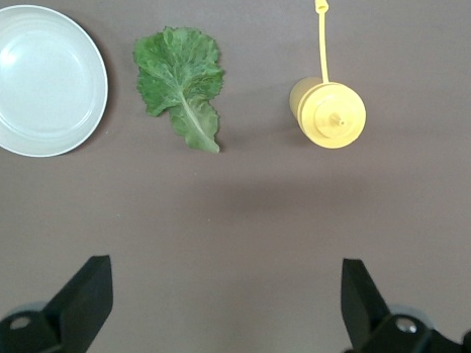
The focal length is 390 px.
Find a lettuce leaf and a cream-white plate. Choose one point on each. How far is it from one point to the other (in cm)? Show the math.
Lettuce leaf: at (176, 59), depth ≈ 51.6 cm
Cream-white plate: at (32, 78), depth ≈ 52.9 cm
Offset in the image plane ≈ 20.1 cm
Depth offset = 52.9 − 51.6 = 1.3 cm
Straight-line distance = √(offset in the image plane² + depth offset²) = √(20.1² + 1.3²) = 20.1 cm
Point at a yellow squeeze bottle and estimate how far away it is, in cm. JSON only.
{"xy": [328, 109], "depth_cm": 36.2}
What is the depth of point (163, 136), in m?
0.546
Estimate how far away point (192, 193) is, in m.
0.559
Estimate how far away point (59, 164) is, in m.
0.554
